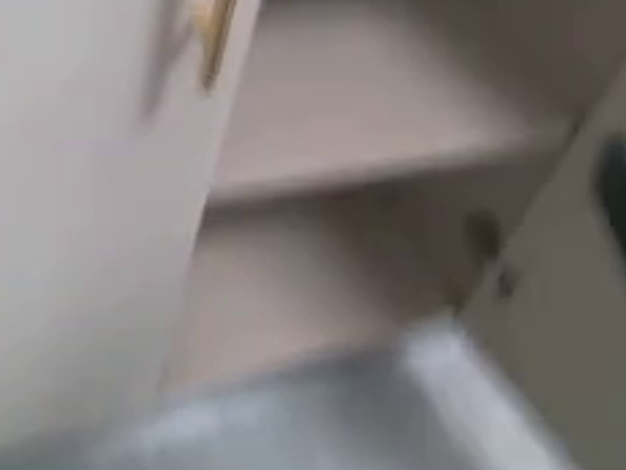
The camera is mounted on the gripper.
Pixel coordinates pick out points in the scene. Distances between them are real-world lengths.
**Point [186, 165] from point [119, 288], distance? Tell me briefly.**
roughly 13.1 cm

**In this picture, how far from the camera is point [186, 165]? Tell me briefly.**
Close to 54.6 cm.

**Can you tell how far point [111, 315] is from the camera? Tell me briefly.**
Around 65.1 cm.

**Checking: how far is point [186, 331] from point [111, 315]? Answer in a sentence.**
I'd say 19.9 cm.

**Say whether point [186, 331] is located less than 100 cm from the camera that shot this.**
Yes

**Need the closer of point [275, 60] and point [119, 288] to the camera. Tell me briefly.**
Going with point [119, 288].

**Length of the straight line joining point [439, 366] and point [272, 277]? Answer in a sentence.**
The distance is about 34.5 cm.

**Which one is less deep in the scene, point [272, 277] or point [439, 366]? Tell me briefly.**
Closer: point [272, 277]

